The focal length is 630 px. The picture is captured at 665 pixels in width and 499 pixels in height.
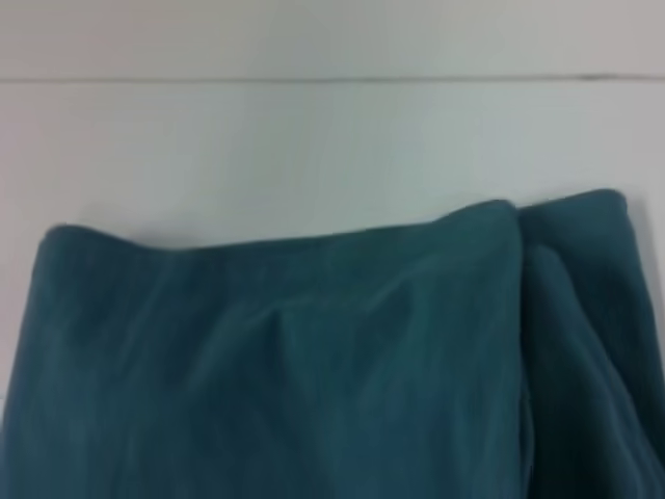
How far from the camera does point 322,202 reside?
311 mm

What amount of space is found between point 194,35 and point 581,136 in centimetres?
24.8

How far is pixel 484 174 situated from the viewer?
290 mm

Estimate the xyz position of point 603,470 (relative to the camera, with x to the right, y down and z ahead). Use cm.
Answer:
(9.1, 7.6, 22.0)

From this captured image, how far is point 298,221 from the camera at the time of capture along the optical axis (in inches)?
12.19

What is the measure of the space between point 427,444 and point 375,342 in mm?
47

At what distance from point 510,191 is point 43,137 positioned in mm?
293

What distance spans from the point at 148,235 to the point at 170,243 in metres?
0.016

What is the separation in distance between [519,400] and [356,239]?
0.333 ft

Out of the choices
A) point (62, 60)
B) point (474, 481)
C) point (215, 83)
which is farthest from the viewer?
point (62, 60)

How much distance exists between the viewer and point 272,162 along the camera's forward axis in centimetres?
33.3

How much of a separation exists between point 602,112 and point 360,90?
0.397 ft

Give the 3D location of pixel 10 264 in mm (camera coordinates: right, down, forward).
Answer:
(-185, 7, 358)

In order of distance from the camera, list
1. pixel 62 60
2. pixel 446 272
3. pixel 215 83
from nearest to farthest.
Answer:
pixel 446 272 → pixel 215 83 → pixel 62 60

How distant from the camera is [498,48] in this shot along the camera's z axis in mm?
322

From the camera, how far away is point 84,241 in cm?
33.8

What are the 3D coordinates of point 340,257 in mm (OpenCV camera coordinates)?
(0, 3, 292)

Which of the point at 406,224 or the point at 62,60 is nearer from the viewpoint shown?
the point at 406,224

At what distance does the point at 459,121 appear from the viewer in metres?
0.308

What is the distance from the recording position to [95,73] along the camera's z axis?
41.6 centimetres

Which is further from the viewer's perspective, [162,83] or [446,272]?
[162,83]

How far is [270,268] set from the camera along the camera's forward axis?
0.989ft

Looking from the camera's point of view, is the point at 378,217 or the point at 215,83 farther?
the point at 215,83
